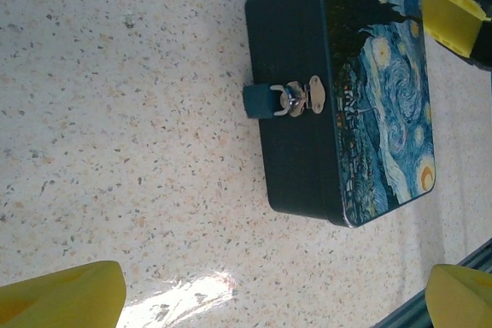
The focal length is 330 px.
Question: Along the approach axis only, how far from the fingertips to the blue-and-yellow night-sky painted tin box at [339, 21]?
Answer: 5.9 inches

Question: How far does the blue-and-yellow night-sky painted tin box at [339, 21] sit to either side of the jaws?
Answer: 1.5 inches to the right

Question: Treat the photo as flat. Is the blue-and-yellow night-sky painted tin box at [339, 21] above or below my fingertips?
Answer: above

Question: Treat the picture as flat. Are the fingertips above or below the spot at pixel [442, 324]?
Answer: above

